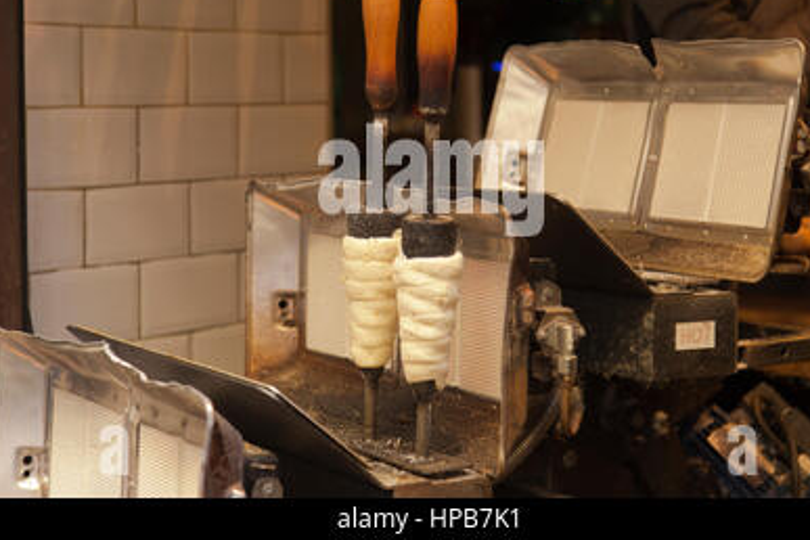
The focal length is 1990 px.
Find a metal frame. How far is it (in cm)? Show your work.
Pixel: (664, 91)
Edge pixels: (513, 49), (781, 208)
Size in the image = √((781 − 513)² + (208 − 49)²) = 312 px
Actual size ≈ 30.7 cm
Depth = focal length × actual size ÷ size in the image = 1990 × 30.7 ÷ 312 = 195.8 cm
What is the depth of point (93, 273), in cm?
246.1
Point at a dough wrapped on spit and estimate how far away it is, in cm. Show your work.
Pixel: (371, 298)
Edge pixels: (371, 239), (371, 367)
Size in the image = 367 − 239 = 128 px
Actual size ≈ 10.6 cm
Depth = focal length × actual size ÷ size in the image = 1990 × 10.6 ÷ 128 = 164.8 cm
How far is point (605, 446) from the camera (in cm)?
187.0
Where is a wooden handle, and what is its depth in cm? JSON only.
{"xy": [381, 28], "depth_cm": 167.5}
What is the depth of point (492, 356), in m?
1.671
